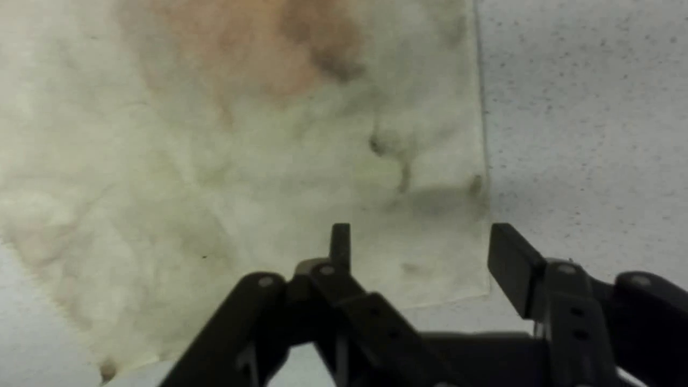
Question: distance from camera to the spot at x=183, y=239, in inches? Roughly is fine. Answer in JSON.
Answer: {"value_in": 10}

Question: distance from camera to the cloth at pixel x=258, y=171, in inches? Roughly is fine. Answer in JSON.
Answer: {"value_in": 9}

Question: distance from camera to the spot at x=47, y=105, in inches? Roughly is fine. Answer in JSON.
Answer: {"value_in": 8}

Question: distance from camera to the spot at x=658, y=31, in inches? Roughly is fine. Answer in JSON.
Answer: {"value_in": 8}

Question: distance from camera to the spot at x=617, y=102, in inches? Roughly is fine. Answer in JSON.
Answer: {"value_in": 8}

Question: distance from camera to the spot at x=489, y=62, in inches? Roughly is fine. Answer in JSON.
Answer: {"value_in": 8}

